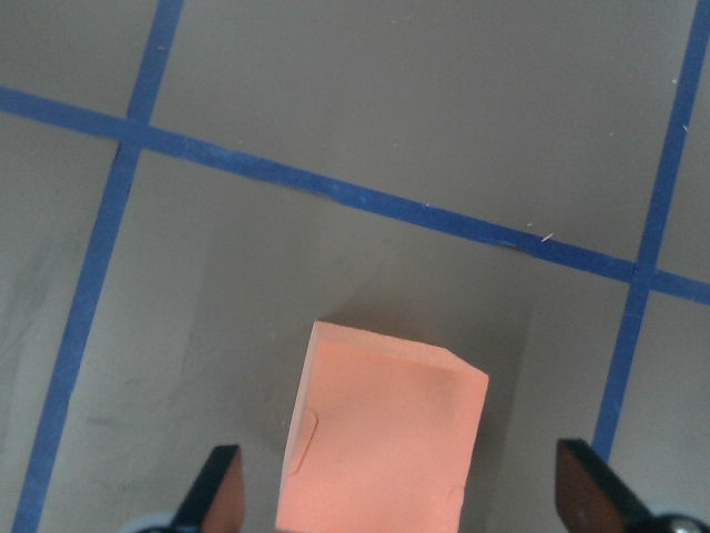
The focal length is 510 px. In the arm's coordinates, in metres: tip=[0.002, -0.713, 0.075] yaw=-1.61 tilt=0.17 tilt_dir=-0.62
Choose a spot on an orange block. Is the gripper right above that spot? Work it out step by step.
Orange block: pixel (388, 410)
Going straight down, the gripper lands at: (392, 449)
Gap right in the image ≈ -0.002 m
Gap up in the image ≈ 0.013 m
Image right, in the arm's axes = (cos(yaw), sin(yaw)) = (cos(-1.61), sin(-1.61)) = (-0.039, -0.999)
Image up, in the arm's axes = (-sin(yaw), cos(yaw)) = (0.999, -0.039)
Move = gap right × image right + gap up × image up = -0.002 × (-0.039, -0.999) + 0.013 × (0.999, -0.039) = (0.013, 0.001) m
Target = tip + move = (0.002, -0.713) + (0.013, 0.001) = (0.015, -0.712) m
Distance to move = √(0.013² + 0.001²) = 0.013 m
Lined up (within 0.02 m)? 0.013 < 0.02, so yes
